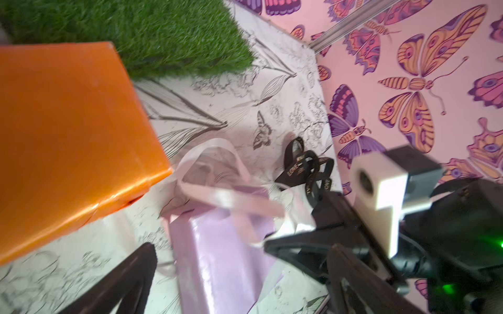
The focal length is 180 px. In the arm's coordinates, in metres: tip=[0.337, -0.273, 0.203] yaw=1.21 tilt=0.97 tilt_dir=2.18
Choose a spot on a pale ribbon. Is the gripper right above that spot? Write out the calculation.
Pale ribbon: pixel (217, 195)
Spot straight below the gripper: (152, 226)
Gap right in the image ≈ 0.045 m
Gap up in the image ≈ 0.035 m
Image right, in the arm's axes = (cos(yaw), sin(yaw)) = (cos(1.21), sin(1.21)) = (0.353, 0.936)
Image up, in the arm's axes = (-sin(yaw), cos(yaw)) = (-0.936, 0.353)
Move = gap right × image right + gap up × image up = 0.045 × (0.353, 0.936) + 0.035 × (-0.936, 0.353) = (-0.017, 0.054) m
Goal = tip + move = (0.337, -0.273) + (-0.017, 0.054) = (0.320, -0.219) m
Length of the move = √((-0.017)² + 0.054²) = 0.057 m
Lined up (within 0.02 m)? 0.057 ≥ 0.02, so no
